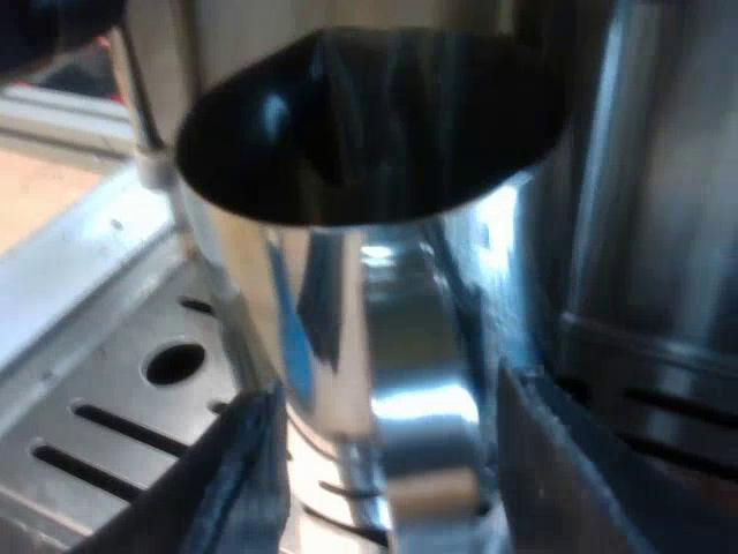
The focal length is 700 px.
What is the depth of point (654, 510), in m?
0.08
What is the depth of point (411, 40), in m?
0.18
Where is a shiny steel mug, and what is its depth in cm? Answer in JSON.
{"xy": [367, 173], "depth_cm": 19.8}
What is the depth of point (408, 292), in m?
0.12
